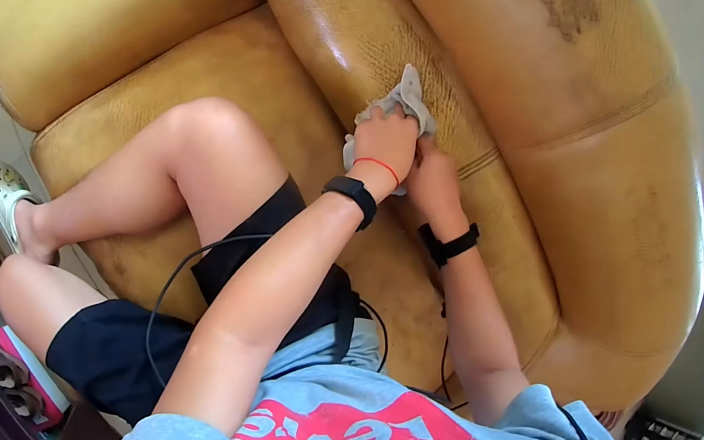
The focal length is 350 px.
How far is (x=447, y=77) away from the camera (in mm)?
504

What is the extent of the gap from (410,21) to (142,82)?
18.37 inches

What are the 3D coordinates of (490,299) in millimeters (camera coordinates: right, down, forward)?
(185, 106, 426)

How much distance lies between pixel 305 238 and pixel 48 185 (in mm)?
518

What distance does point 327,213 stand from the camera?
0.367 metres

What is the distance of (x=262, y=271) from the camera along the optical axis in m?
0.328

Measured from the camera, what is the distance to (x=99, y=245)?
50.6 cm

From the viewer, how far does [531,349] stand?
2.049 feet

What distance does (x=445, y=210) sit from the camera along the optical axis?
17.32 inches

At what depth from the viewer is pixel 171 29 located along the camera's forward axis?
1.558 feet

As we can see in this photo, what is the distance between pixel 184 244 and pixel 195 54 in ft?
1.131

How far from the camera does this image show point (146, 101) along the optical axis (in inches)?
19.45

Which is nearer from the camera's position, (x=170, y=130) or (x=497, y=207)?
(x=170, y=130)

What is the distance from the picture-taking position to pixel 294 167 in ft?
2.032

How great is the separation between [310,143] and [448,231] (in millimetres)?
310

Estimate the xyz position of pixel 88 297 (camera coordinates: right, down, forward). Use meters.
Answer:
(-0.381, 0.124, 0.390)

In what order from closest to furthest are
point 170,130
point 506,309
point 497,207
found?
point 170,130, point 497,207, point 506,309

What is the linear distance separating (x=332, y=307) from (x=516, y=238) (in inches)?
13.52

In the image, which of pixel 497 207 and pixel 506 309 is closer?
pixel 497 207

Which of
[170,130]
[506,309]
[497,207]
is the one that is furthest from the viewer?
[506,309]

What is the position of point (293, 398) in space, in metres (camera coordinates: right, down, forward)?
(-0.056, 0.187, 0.323)

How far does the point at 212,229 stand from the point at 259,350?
0.208 metres
